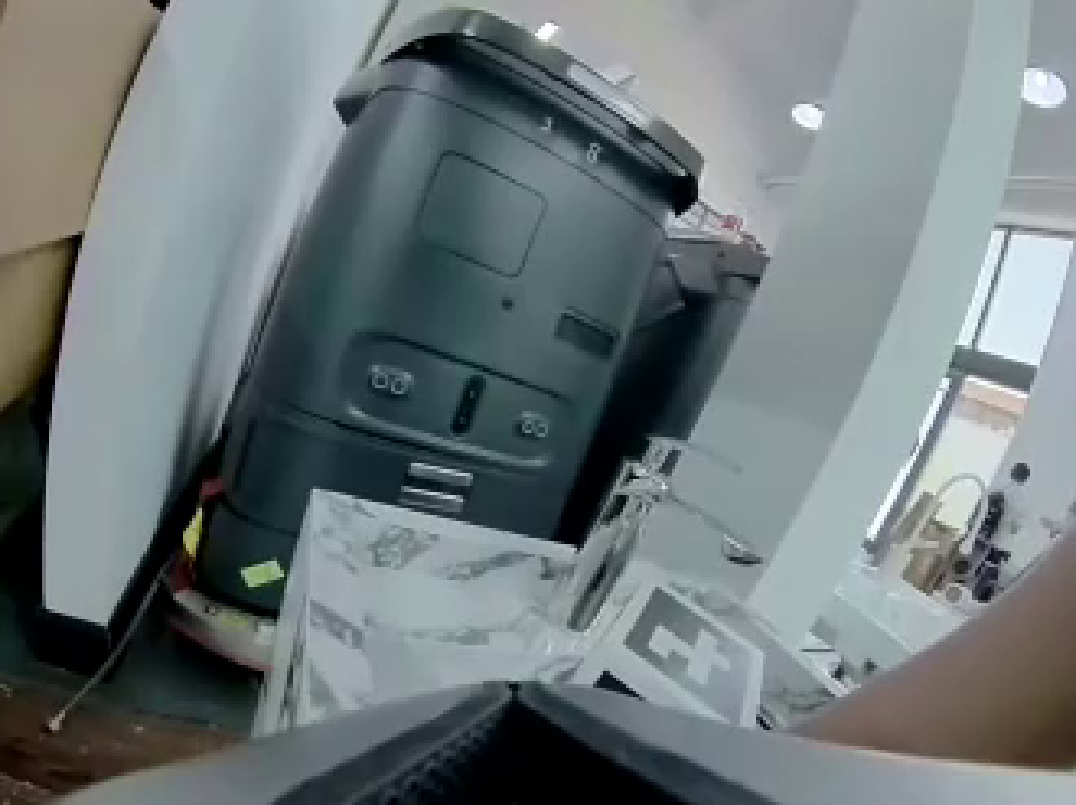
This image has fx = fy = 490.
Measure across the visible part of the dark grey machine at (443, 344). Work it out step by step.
Real size ≈ 51.0 cm
Edges: (285, 278), (601, 410)
Apparent size = √((601 − 285)² + (410 − 278)²) = 342 px
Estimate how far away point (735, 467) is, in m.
0.661
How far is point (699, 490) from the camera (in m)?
0.712
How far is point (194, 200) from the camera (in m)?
0.484
